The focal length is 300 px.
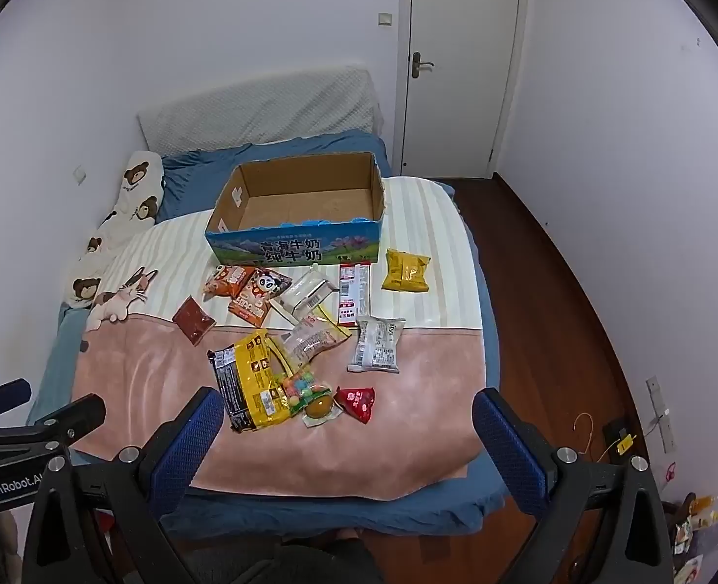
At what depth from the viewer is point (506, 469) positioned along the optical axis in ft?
0.293

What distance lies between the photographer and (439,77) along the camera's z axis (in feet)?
4.828

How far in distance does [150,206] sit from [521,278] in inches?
77.89

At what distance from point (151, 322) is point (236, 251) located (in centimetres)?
22.4

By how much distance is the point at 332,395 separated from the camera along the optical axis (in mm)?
446

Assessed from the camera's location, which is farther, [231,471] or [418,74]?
[418,74]

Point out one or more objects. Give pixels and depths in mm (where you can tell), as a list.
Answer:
- bear-print pillow (119, 216): 1084 mm
- yellow packet (405, 270): 536 mm
- grey packet (377, 345): 462 mm
- socket (661, 415)
- brown packet (193, 322): 502 mm
- cardboard box (295, 247): 530 mm

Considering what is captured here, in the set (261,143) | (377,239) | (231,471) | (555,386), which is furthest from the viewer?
(261,143)

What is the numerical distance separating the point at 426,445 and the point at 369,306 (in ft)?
0.814

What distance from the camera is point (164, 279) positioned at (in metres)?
0.542

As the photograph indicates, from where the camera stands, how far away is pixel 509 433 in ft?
0.298

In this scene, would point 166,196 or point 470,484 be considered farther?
point 166,196

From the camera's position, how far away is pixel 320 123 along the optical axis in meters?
1.578

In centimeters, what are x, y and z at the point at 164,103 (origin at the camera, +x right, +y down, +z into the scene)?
(-115.3, -116.1, 127.1)

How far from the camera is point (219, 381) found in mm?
436

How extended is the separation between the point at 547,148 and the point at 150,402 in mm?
2121

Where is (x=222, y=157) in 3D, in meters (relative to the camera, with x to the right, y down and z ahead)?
(-0.772, -0.777, 1.484)

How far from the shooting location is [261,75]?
133.9 centimetres
